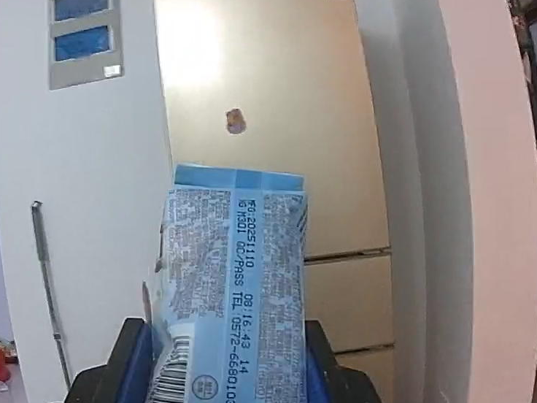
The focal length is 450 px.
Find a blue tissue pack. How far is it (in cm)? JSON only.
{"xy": [228, 385], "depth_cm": 9.3}
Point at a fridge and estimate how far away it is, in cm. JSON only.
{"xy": [260, 52], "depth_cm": 106.4}
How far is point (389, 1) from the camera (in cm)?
149.8
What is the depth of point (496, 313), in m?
1.066
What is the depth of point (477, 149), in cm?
105.7
